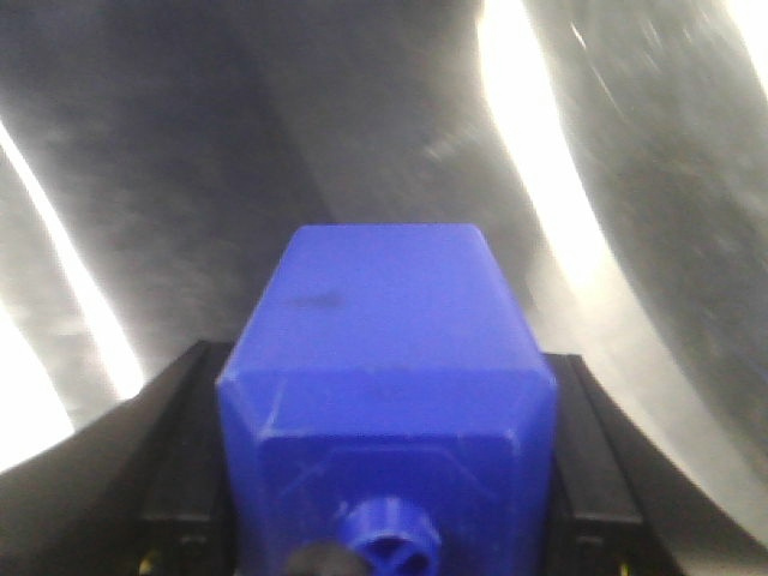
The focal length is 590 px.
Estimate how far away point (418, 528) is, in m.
0.073
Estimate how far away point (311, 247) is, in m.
0.120
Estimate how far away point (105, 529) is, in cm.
6.3
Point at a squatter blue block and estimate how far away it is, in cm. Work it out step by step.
Position in the image: (388, 393)
Endpoints: (220, 400), (555, 400)
Size in the image = 555 - 220 = 335 px
Actual size ≈ 4.2 cm
Distance from the camera = focal length · actual size / size in the image = 590 · 4.2 / 335 = 7.4 cm
